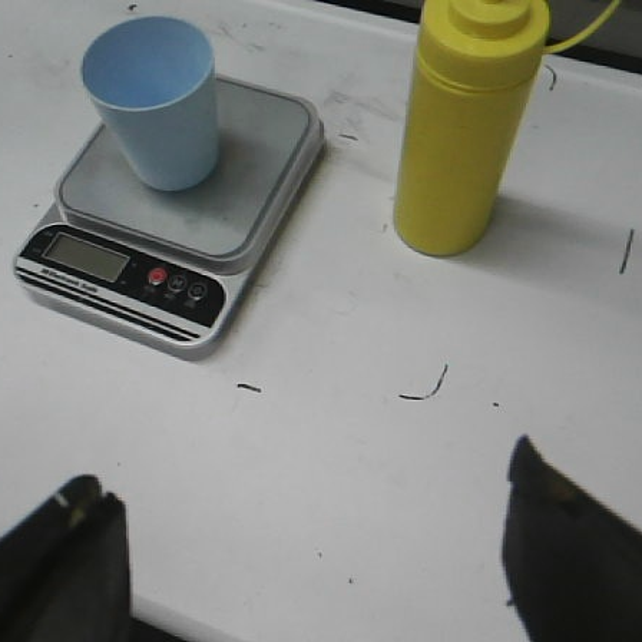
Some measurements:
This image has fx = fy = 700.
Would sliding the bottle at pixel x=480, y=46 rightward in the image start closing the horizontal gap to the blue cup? No
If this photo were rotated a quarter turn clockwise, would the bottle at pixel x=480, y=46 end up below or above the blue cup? Below
